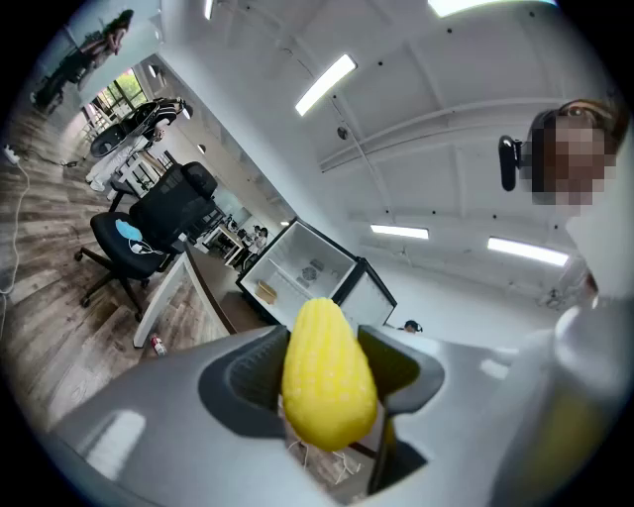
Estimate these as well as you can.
### I want to know how far point (x=219, y=237) is from the camera.
around 12.9ft

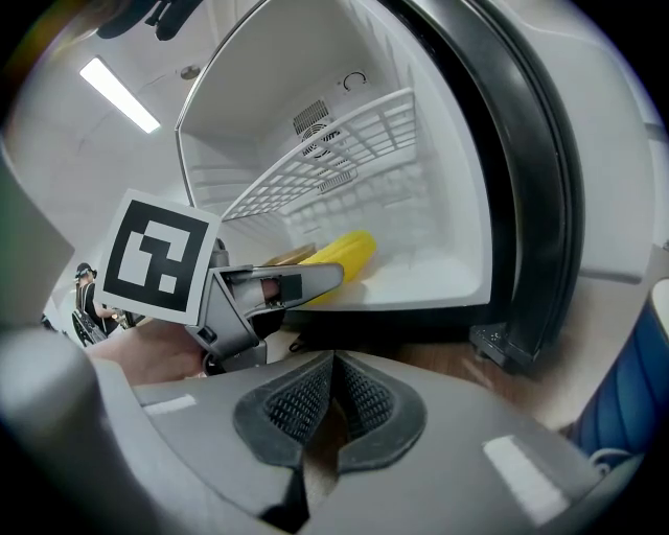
### I want to know how far the corn @ (x=358, y=250) is from the camera.
around 0.6ft

